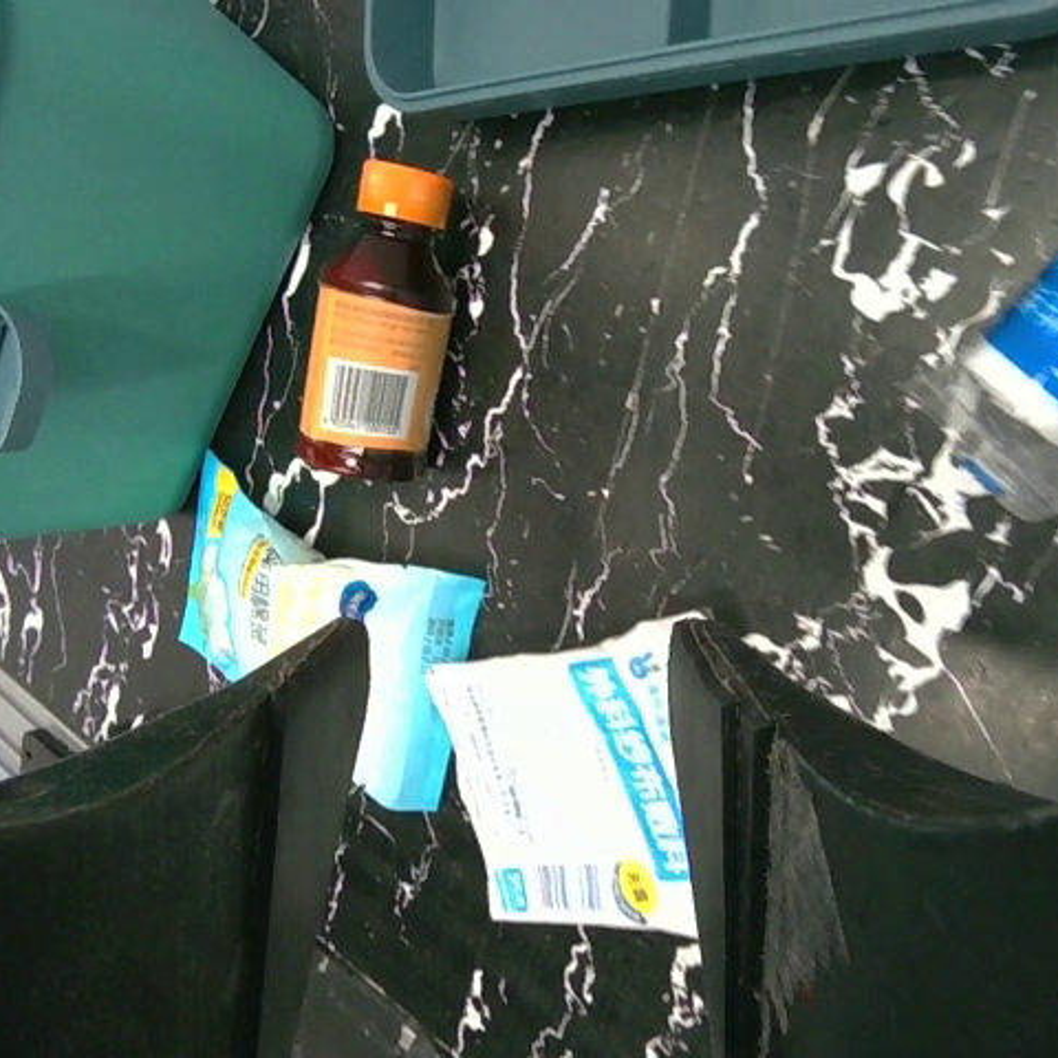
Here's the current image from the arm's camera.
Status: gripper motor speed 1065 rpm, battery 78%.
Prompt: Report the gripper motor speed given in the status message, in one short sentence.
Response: The gripper motor speed is 1065 rpm.

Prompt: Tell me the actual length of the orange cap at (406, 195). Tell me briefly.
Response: The maximum extent of the orange cap at (406, 195) is roughly 2.8 centimetres.

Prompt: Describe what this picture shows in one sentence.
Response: Two dark gripper jaws reach over a black marbled surface holding a brown bottle, two soft packets, green and teal containers, and a partly visible blue and white item.

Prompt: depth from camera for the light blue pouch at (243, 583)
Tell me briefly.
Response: In this image, the depth of the light blue pouch at (243, 583) is roughly 33.9 centimetres.

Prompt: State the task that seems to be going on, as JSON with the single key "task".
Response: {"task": "picking up a packet from the table"}

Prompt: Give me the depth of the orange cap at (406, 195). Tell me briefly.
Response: Measured from the camera, the orange cap at (406, 195) is 26.6 centimetres away.

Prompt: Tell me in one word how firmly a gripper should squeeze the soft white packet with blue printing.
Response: Gently

